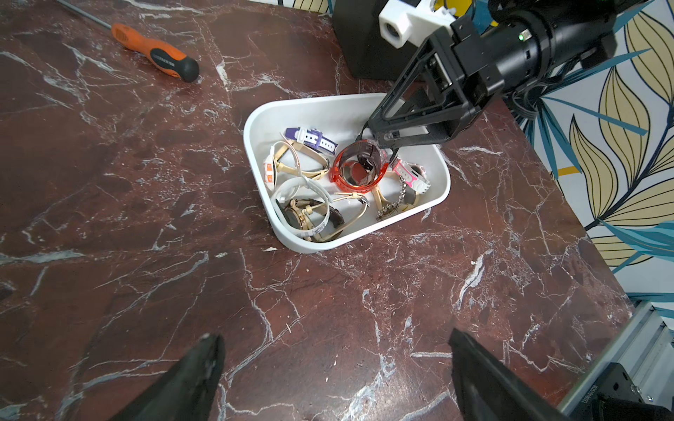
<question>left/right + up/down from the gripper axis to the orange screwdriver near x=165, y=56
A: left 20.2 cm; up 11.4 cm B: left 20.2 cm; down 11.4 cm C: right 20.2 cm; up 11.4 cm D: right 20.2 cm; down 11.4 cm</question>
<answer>A</answer>
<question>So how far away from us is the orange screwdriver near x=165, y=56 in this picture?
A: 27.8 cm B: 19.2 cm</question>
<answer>A</answer>
